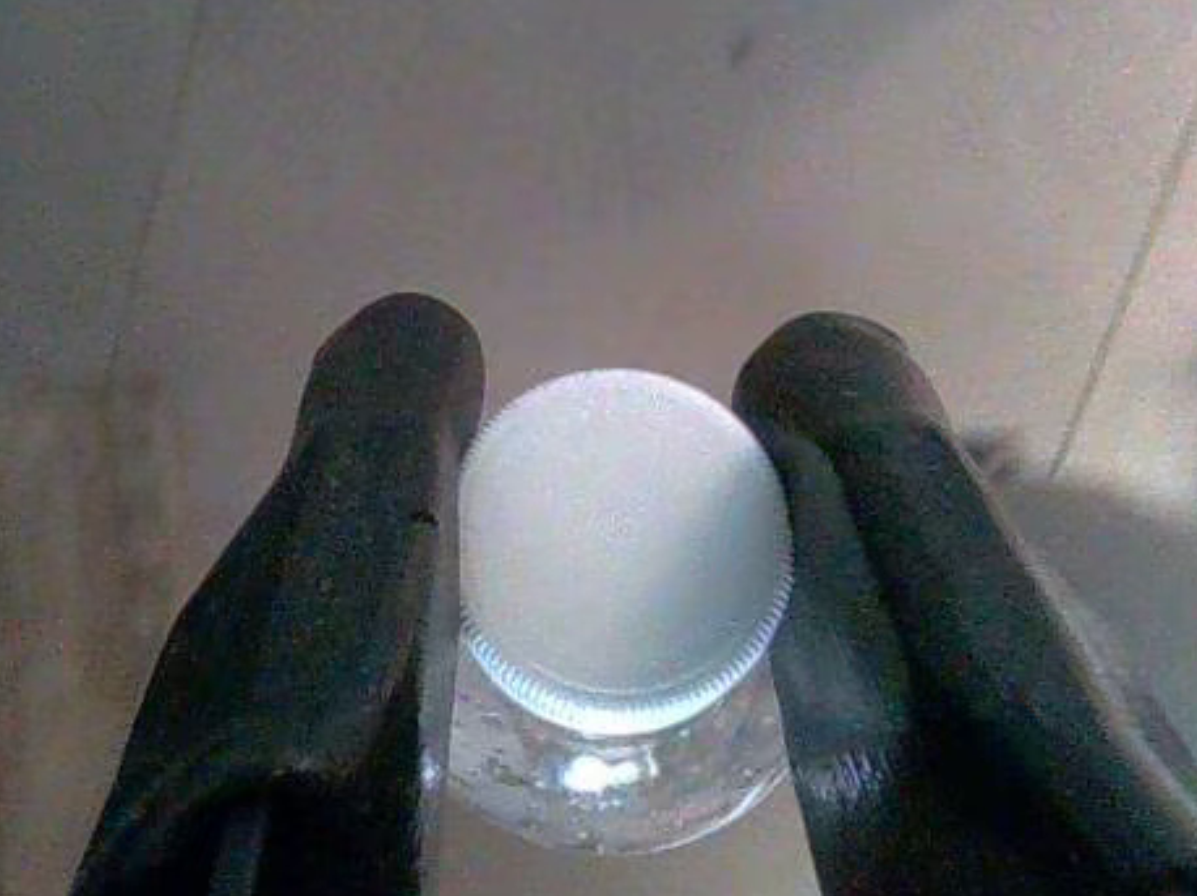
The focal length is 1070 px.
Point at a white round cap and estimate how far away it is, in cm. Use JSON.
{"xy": [623, 523], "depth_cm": 8.6}
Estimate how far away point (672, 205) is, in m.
0.64
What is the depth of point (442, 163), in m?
0.65
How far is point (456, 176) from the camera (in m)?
0.65
